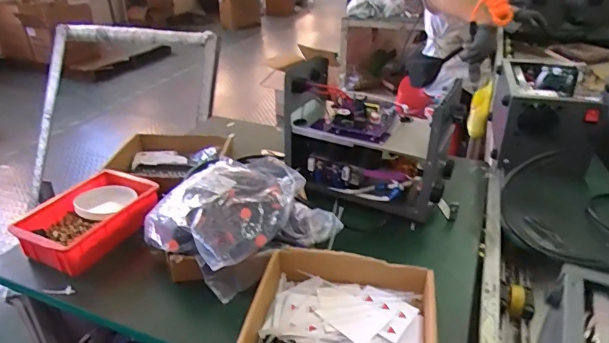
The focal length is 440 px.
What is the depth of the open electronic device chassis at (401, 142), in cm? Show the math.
Endpoints: (283, 134), (453, 165)
Physical size: about 31.2 cm
Size in the image = sqrt((453 - 283)^2 + (165 - 134)^2) = 173 px
Distance from the camera = focal length * physical size / size in the image = 440 * 31.2 / 173 = 79.4 cm
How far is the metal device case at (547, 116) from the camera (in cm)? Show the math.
Endpoints: (489, 121), (605, 121)
Physical size: about 25.9 cm
Size in the image = 605 - 489 = 116 px
Distance from the camera = focal length * physical size / size in the image = 440 * 25.9 / 116 = 98.2 cm
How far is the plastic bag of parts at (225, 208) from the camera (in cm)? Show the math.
Endpoints: (165, 251), (284, 162)
Physical size: about 22.5 cm
Size in the image = sqrt((284 - 165)^2 + (251 - 162)^2) = 149 px
Distance from the camera = focal length * physical size / size in the image = 440 * 22.5 / 149 = 66.4 cm
